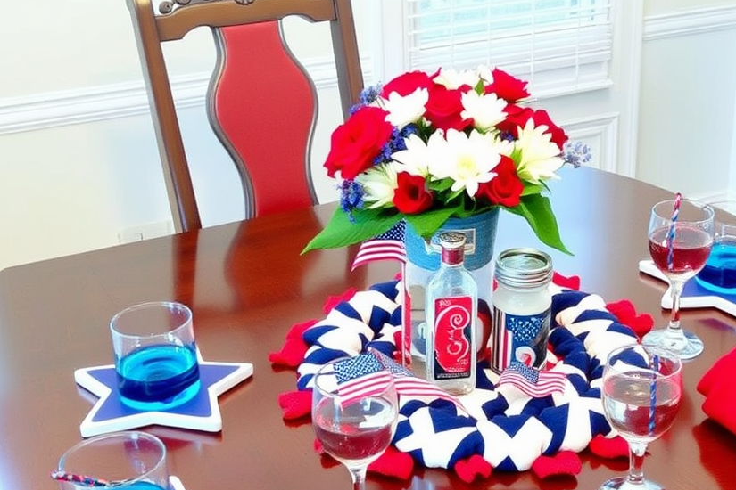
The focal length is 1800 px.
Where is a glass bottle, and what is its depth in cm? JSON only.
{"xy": [451, 319], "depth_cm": 164.5}
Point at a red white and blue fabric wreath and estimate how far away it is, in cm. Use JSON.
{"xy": [495, 403], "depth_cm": 164.3}
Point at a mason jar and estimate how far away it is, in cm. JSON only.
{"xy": [520, 307], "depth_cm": 167.6}
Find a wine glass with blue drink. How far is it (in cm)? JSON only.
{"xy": [356, 445], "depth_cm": 145.1}
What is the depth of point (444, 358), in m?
1.661
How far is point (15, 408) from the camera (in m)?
1.696
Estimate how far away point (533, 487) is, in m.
1.575
